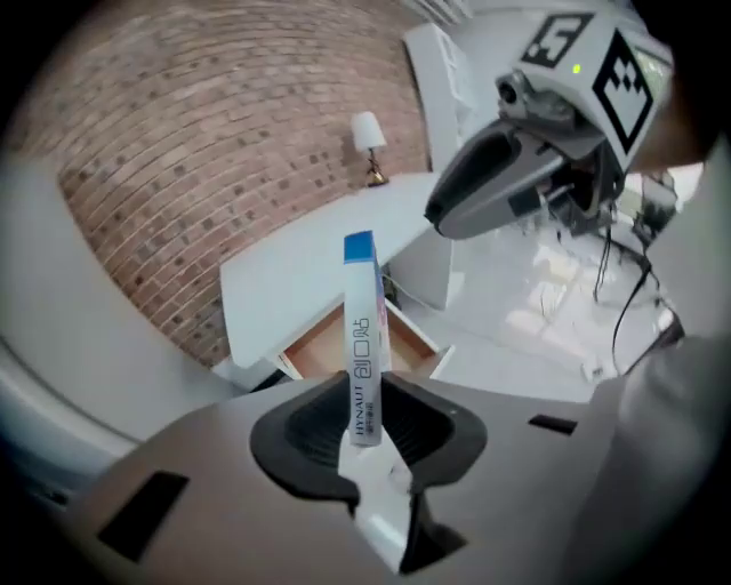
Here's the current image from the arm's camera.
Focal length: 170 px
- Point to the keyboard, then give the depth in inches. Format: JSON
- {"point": null, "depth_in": null}
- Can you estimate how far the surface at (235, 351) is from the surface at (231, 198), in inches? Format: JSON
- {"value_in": 24.8}
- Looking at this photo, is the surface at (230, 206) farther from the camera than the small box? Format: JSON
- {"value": true}
